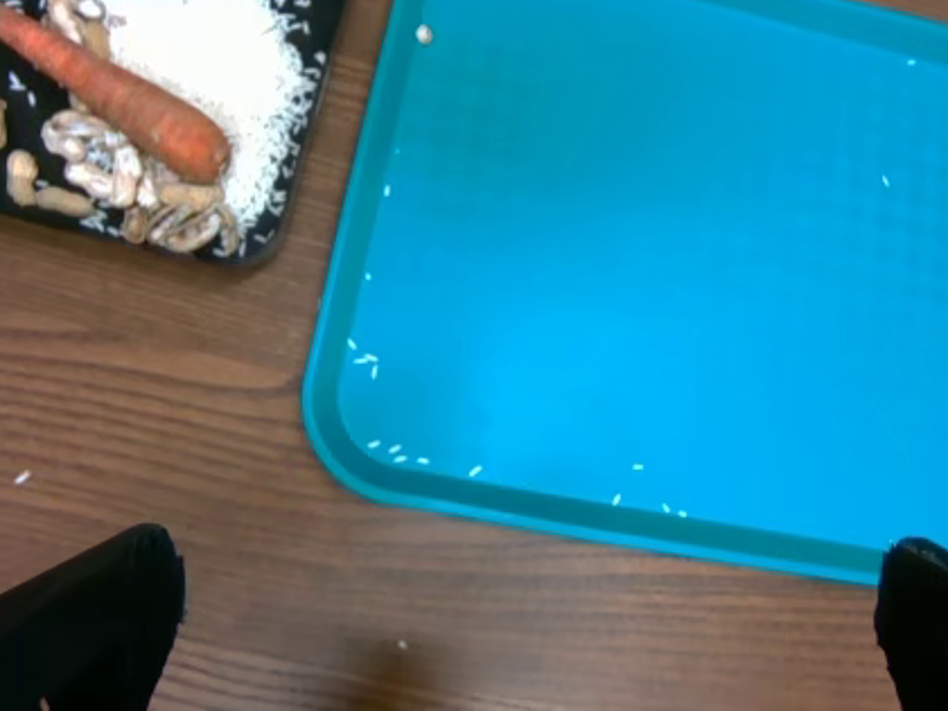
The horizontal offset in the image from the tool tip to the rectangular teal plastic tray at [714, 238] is 4 in right.
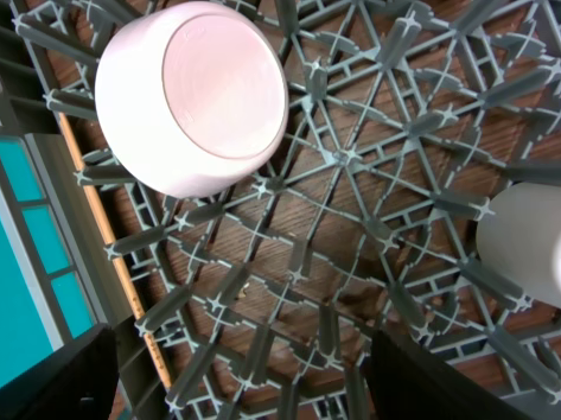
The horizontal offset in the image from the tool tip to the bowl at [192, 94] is 1 in left.
